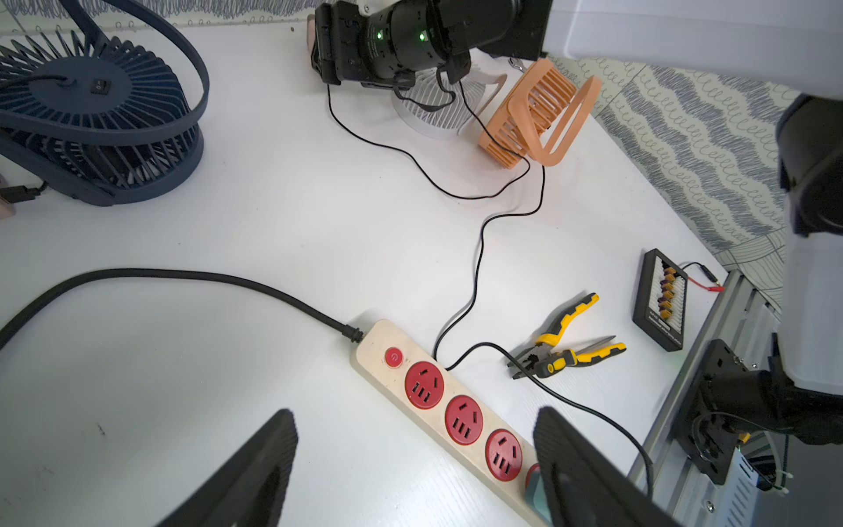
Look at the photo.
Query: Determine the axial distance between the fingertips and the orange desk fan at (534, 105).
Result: 0.36 m.
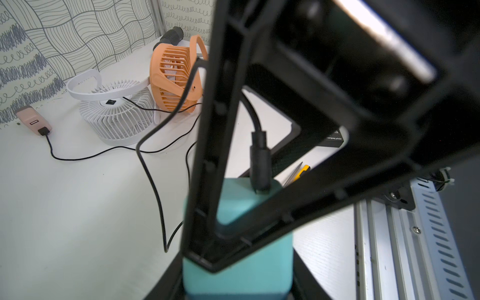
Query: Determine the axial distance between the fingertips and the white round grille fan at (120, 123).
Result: 0.24 m.
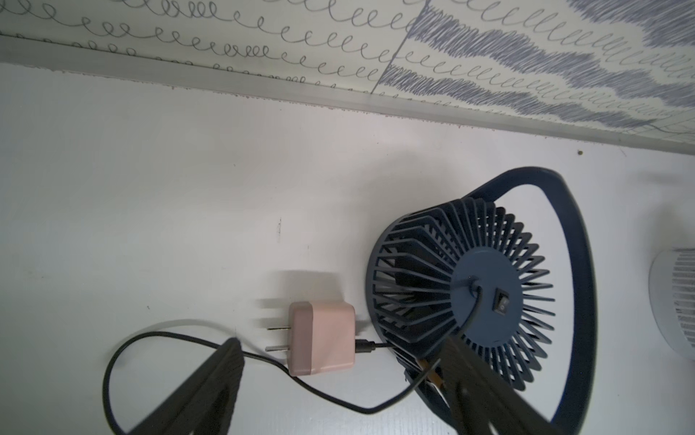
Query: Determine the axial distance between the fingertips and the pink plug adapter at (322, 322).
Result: 0.05 m.
